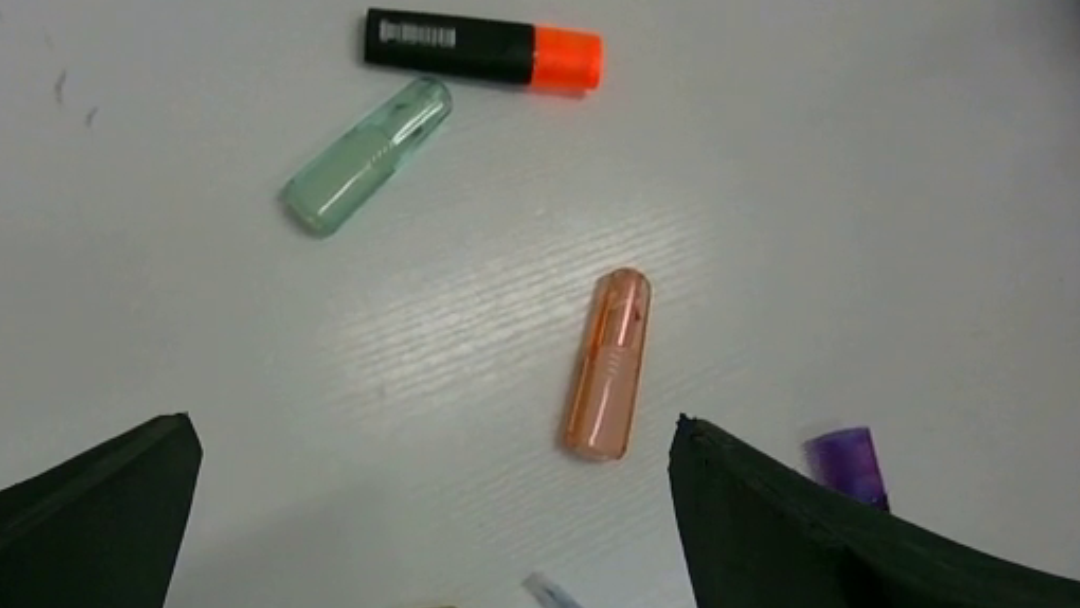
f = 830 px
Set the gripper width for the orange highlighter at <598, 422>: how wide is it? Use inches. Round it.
1 inch
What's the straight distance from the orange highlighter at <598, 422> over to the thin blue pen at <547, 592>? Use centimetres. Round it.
7 centimetres
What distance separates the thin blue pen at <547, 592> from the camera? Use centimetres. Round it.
35 centimetres
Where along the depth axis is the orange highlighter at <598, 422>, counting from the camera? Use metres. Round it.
0.35 metres
